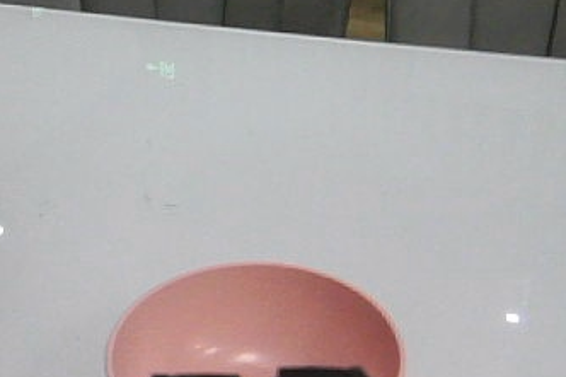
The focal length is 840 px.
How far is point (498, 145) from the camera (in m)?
0.686
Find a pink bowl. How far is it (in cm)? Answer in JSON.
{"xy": [249, 319], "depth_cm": 43.4}
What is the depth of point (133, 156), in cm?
67.4
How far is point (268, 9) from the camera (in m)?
1.391
